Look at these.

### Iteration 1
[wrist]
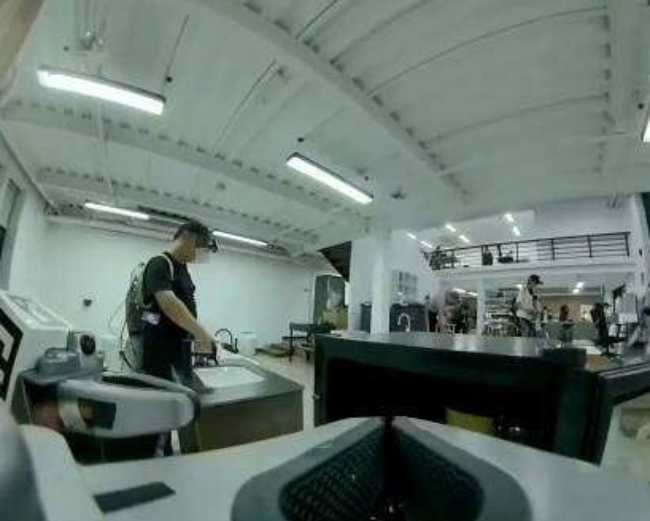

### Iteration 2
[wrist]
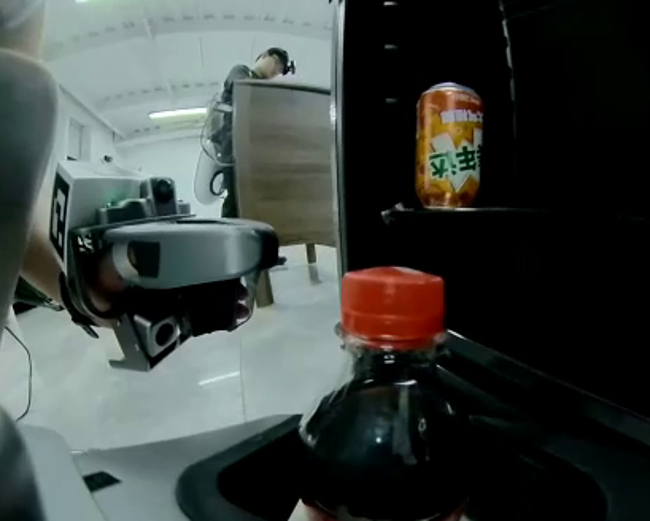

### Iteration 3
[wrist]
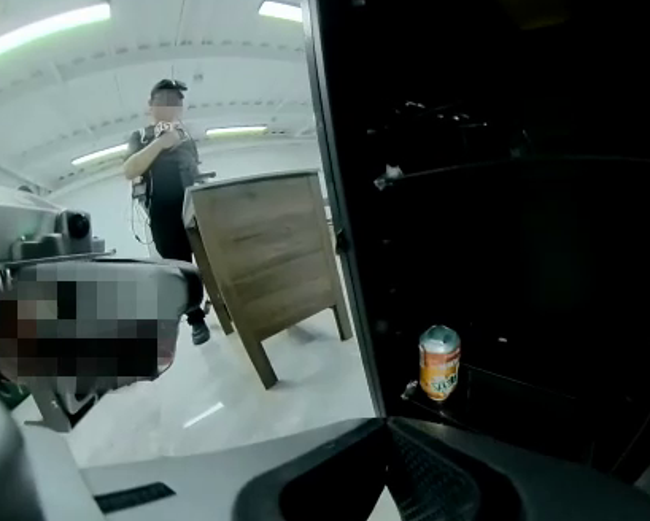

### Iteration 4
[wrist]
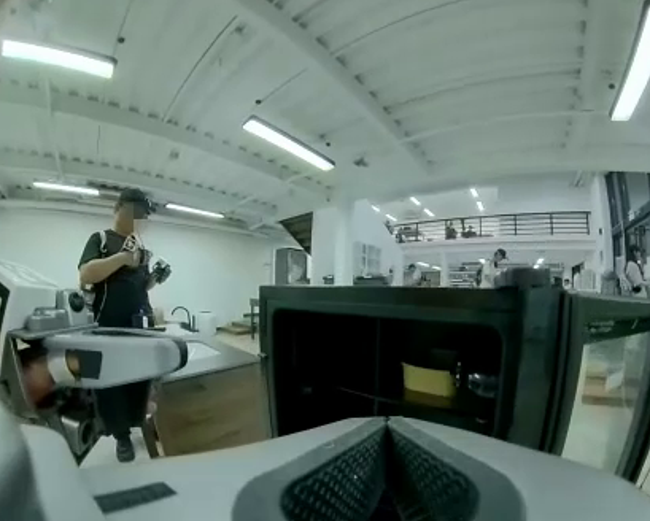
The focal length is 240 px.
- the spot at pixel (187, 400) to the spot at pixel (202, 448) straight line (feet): 0.8
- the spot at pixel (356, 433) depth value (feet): 0.3
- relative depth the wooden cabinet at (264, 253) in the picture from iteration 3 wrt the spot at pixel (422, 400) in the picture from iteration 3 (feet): 1.9
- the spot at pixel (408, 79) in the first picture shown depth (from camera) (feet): 6.3
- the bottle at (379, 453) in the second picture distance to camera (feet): 0.2
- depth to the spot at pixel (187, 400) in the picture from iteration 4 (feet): 2.7
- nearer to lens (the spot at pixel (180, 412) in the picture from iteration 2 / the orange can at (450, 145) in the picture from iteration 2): orange can at (450, 145) in the picture from iteration 2
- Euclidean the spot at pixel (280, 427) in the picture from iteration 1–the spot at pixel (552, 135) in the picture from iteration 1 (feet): 12.0
